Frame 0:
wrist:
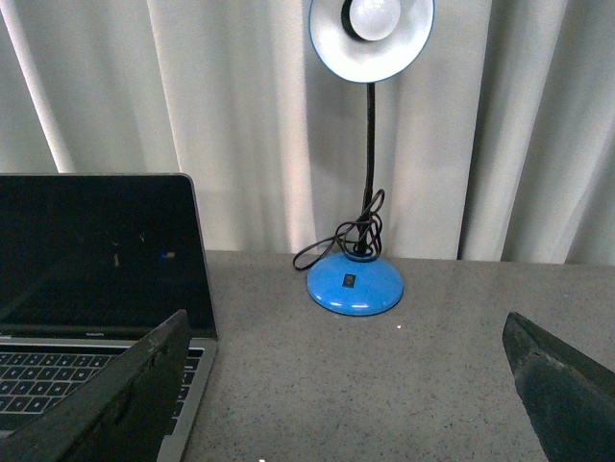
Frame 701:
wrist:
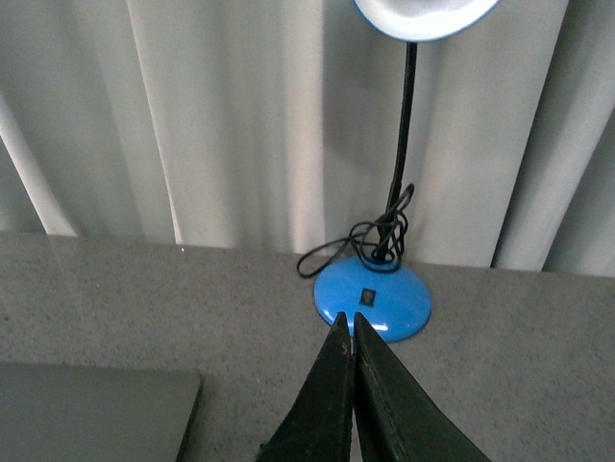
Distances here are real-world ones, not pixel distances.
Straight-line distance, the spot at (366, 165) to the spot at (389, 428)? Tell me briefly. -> My estimate is 17.4 inches.
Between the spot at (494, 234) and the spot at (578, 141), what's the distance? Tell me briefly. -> Roughly 5.6 inches.
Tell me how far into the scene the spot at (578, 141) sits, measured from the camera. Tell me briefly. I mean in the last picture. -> Roughly 16.1 inches from the viewpoint.
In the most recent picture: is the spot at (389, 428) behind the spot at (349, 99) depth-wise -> No
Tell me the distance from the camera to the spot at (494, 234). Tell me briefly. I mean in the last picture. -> Maybe 19.5 inches.
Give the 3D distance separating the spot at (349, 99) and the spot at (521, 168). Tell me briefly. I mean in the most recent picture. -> Just about 8.9 inches.
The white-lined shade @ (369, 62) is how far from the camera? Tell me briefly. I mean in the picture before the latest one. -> It's about 15.0 inches away.
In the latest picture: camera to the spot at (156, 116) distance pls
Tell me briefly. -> Roughly 17.1 inches.
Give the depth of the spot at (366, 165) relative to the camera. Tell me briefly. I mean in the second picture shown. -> The spot at (366, 165) sits about 19.1 inches away.
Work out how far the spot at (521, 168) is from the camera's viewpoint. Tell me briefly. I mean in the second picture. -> Its depth is about 18.1 inches.
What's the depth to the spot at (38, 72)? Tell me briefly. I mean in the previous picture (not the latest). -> Around 20.2 inches.
